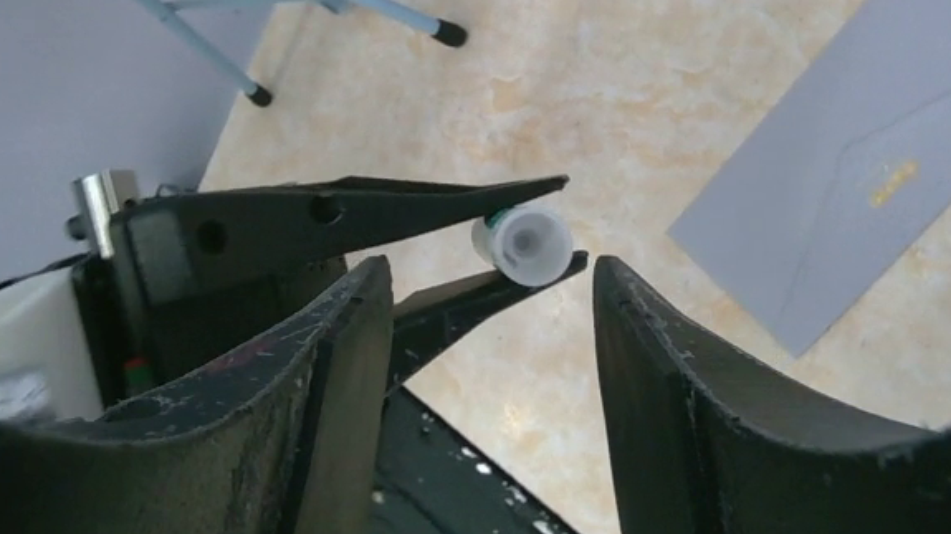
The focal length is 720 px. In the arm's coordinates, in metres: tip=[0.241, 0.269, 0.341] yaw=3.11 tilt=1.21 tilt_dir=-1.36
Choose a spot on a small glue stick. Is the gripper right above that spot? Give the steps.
Small glue stick: pixel (523, 240)
Where the gripper would land: (802, 333)
Error right in the picture ≈ -0.015 m
Error up in the picture ≈ 0.014 m
Picture right, in the arm's axes = (cos(yaw), sin(yaw)) = (cos(3.11), sin(3.11)) = (-1.000, 0.032)
Picture up, in the arm's axes = (-sin(yaw), cos(yaw)) = (-0.032, -1.000)
Move = error right × picture right + error up × picture up = -0.015 × (-1.000, 0.032) + 0.014 × (-0.032, -1.000) = (0.015, -0.014) m
Target = tip + move = (0.241, 0.269) + (0.015, -0.014) = (0.256, 0.255) m
Distance to move = √(0.015² + (-0.014)²) = 0.021 m
Lined up (within 0.02 m)? 0.021 ≥ 0.02, so no
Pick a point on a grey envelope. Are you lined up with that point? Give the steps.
Grey envelope: pixel (927, 83)
Where the gripper would land: (802, 333)
Error right in the picture ≈ 0.084 m
Error up in the picture ≈ 0.136 m
Picture right, in the arm's axes = (cos(yaw), sin(yaw)) = (cos(3.11), sin(3.11)) = (-1.000, 0.032)
Picture up, in the arm's axes = (-sin(yaw), cos(yaw)) = (-0.032, -1.000)
Move = error right × picture right + error up × picture up = 0.084 × (-1.000, 0.032) + 0.136 × (-0.032, -1.000) = (-0.088, -0.133) m
Target = tip + move = (0.241, 0.269) + (-0.088, -0.133) = (0.153, 0.136) m
Distance to move = √((-0.088)² + (-0.133)²) = 0.159 m
Lined up (within 0.02 m)? 0.159 ≥ 0.02, so no
